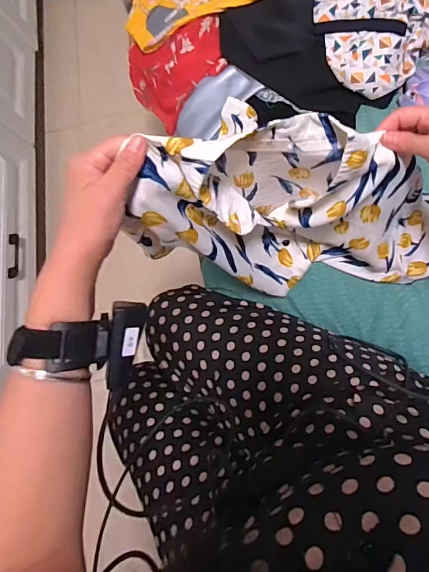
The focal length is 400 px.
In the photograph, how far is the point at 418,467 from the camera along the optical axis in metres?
0.258

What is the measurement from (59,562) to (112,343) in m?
0.141

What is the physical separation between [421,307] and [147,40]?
67.2 centimetres

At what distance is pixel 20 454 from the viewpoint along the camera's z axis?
33.5 cm

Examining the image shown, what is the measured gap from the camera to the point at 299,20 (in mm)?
583

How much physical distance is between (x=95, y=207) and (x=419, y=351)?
18.39 inches

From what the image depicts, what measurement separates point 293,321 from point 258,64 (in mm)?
433

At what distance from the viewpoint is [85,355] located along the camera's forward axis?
1.195 ft

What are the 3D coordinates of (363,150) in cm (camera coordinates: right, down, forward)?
(14.9, -13.4, 35.3)

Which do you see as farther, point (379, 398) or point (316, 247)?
point (316, 247)

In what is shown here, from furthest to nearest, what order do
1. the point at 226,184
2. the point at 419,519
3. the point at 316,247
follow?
the point at 316,247, the point at 226,184, the point at 419,519

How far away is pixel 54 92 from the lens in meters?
1.404

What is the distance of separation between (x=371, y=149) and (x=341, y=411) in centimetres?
28.1

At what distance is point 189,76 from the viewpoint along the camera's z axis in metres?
0.690

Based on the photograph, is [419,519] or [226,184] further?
[226,184]

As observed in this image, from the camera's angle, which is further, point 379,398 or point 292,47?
point 292,47

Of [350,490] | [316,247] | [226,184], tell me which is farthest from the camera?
[316,247]

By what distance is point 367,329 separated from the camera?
569 mm

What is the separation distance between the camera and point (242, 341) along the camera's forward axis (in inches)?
22.12

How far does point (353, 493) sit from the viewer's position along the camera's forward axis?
27.1 centimetres

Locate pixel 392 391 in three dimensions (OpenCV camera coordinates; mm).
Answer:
(207, 114, 457)

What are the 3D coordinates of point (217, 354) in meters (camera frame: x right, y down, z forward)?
(0.014, 0.081, 0.569)

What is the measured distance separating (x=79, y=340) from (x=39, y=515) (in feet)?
0.366
